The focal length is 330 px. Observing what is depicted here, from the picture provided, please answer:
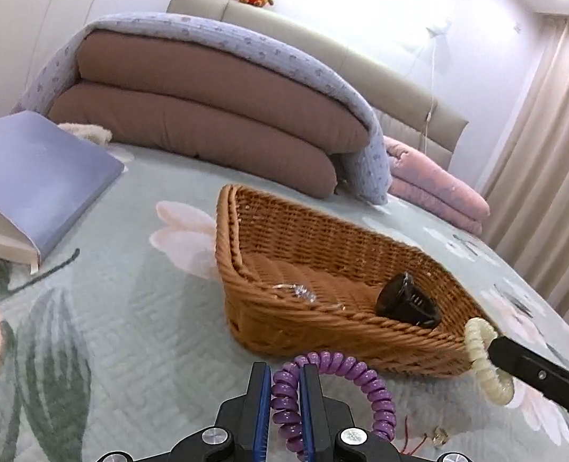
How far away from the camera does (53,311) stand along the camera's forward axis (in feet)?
0.559

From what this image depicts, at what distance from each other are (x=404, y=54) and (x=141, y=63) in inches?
71.75

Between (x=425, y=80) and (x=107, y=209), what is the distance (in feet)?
7.017

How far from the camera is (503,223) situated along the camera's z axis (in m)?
1.883

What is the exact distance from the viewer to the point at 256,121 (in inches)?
24.75

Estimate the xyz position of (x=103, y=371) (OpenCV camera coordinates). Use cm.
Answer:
(-10.4, 7.5, 15.2)

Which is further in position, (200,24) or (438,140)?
(438,140)

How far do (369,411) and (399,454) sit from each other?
0.160 metres

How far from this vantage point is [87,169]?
1.094ft

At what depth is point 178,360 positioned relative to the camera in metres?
0.185

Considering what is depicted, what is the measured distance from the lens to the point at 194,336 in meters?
0.209

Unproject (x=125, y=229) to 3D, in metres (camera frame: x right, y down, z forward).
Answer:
(-0.155, -0.007, 0.297)

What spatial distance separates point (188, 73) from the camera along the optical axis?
0.539m

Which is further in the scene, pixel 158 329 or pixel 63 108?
pixel 63 108

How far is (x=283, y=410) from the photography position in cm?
10.7

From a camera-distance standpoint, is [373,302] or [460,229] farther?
[460,229]

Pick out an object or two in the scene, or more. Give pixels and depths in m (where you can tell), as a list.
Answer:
- purple coil bracelet (369,391)
- blue book (24,179): 0.231 m
- cream bracelet (486,365)
- wicker basket (295,338): 0.197 m

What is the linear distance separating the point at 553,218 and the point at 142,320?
84.14 inches
